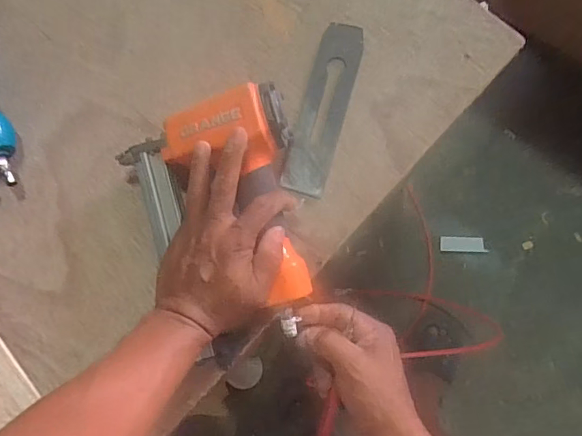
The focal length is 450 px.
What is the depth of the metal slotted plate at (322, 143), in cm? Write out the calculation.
Edge pixels: (346, 24), (298, 193)
Physical size ≈ 17.3 cm
Size in the image = sqrt((346 - 298)^2 + (193 - 24)^2) = 176 px
Distance from the camera = focal length * physical size / size in the image = 450 * 17.3 / 176 = 44.2 cm
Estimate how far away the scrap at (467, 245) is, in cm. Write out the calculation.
Edge pixels: (439, 244), (484, 245)
Physical size ≈ 11.5 cm
Size in the image = sqrt((484 - 439)^2 + (245 - 244)^2) = 45 px
Distance from the camera = focal length * physical size / size in the image = 450 * 11.5 / 45 = 115.0 cm
